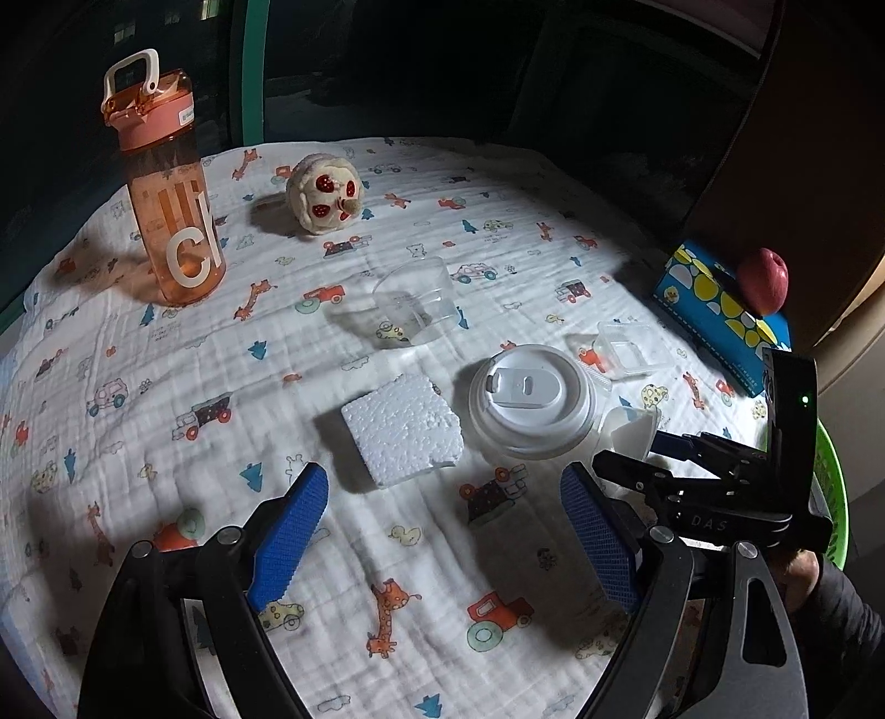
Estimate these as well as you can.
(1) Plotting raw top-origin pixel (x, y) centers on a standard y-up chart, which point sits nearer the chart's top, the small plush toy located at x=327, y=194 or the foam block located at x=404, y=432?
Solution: the foam block
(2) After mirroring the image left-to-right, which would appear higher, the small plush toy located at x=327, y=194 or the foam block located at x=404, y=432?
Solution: the small plush toy
